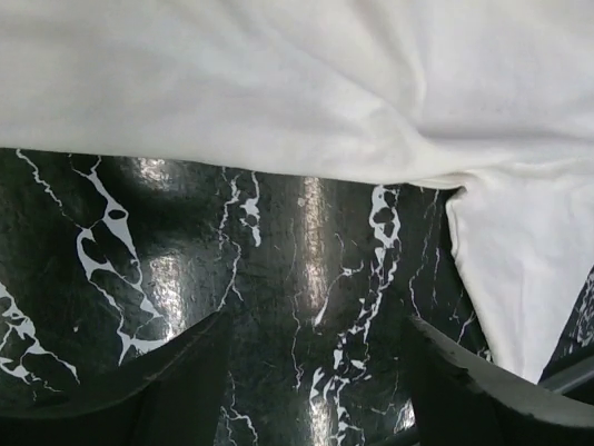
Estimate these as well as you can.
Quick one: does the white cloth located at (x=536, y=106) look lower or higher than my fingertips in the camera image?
Higher
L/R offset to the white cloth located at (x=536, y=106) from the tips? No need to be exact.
Right: 16 cm
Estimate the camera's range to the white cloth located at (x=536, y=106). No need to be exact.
33 cm
